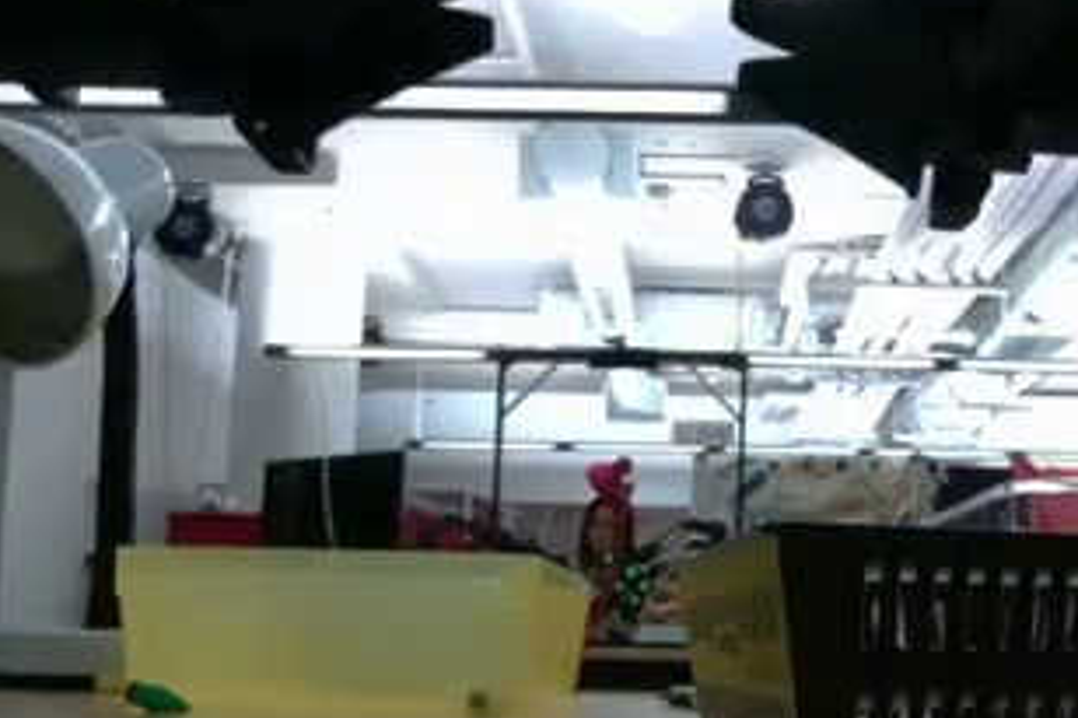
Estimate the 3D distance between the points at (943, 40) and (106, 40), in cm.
24.8
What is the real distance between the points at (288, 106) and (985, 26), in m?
0.23
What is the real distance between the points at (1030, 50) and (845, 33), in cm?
6.5
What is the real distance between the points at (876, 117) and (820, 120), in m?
0.02
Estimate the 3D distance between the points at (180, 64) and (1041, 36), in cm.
26.1
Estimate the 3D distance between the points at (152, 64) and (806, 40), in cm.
20.1
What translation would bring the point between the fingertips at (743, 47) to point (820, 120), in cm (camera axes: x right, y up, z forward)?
2.9, -1.9, 1.8
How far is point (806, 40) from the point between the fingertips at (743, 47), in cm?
4.0
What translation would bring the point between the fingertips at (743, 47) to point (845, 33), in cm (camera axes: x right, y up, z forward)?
3.0, -1.2, -3.8
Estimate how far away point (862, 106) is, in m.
0.42
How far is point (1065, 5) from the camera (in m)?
0.30
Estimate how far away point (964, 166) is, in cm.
46.4
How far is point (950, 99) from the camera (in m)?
0.42
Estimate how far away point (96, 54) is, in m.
0.34
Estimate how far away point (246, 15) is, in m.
0.32
